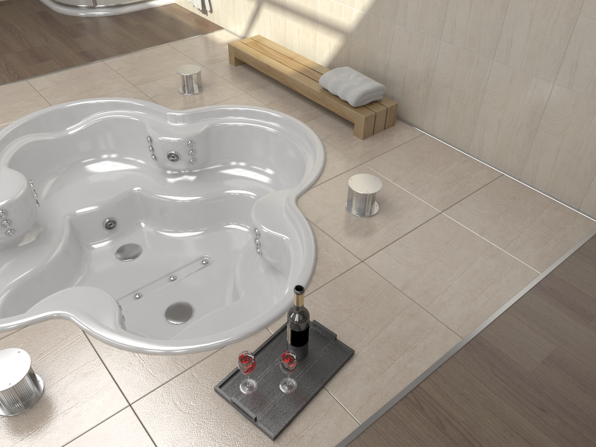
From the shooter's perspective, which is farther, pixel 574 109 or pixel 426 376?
pixel 574 109

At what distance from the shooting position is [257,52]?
3.33 metres

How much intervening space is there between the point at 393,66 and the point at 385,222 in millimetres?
1061

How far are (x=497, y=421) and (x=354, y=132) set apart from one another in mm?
1688

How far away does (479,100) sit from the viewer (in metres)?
2.52

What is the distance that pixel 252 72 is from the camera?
342cm

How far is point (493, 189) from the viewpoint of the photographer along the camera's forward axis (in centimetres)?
246

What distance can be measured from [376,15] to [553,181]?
1271mm

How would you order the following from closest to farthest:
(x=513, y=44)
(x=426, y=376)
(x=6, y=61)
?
(x=426, y=376) < (x=513, y=44) < (x=6, y=61)

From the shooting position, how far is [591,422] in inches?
61.2

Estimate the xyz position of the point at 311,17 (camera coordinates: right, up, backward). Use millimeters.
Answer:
(85, 1282, -3207)

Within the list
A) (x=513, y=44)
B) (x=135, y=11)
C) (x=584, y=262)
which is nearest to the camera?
(x=584, y=262)

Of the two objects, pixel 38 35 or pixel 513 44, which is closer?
pixel 513 44

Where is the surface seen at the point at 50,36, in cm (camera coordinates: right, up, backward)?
(-184, 138, -383)

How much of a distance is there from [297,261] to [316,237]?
13cm

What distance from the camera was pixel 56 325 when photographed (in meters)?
1.79

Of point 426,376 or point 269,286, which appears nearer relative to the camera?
point 426,376

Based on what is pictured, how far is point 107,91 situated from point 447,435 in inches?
107

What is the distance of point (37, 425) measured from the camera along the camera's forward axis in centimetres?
151

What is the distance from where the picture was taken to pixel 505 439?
151cm

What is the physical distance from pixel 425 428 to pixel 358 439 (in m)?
0.20

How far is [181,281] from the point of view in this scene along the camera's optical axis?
2833 mm

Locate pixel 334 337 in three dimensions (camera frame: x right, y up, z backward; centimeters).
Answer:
(12, -39, -174)
